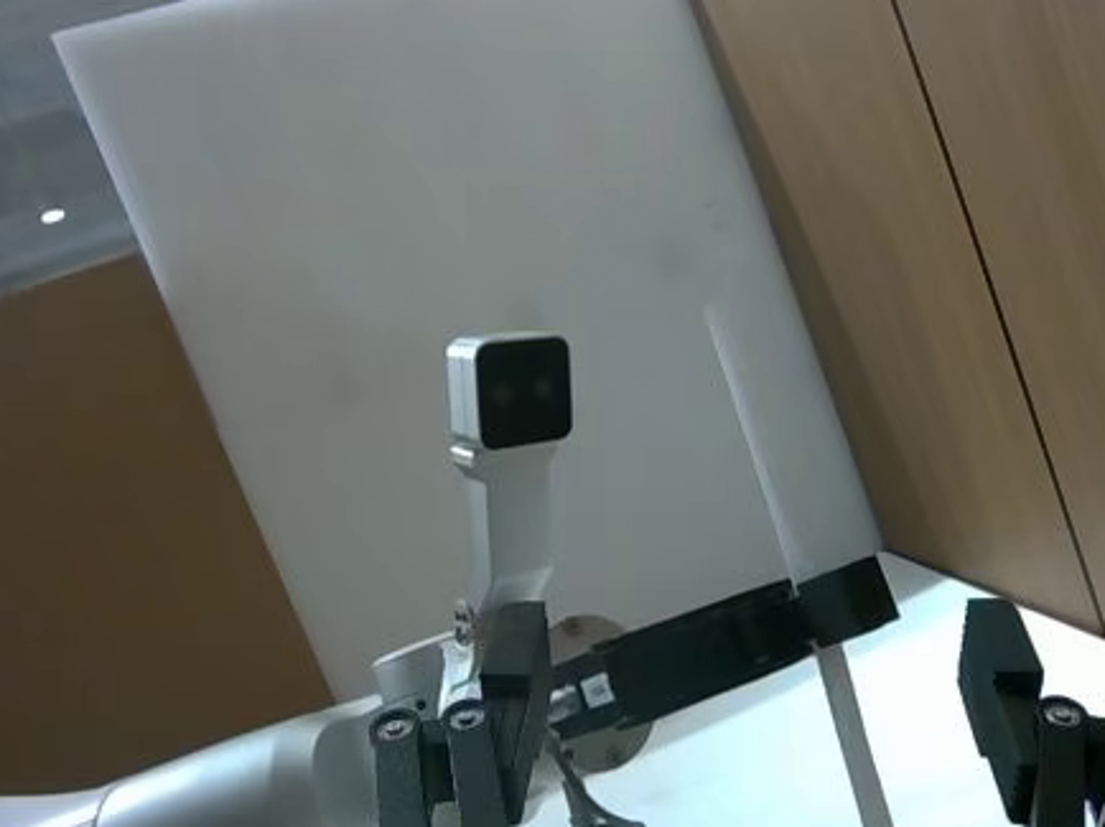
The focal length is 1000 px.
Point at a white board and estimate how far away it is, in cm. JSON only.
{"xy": [390, 153], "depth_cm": 87.5}
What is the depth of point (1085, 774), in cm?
14.1
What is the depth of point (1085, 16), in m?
0.466
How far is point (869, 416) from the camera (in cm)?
93.4
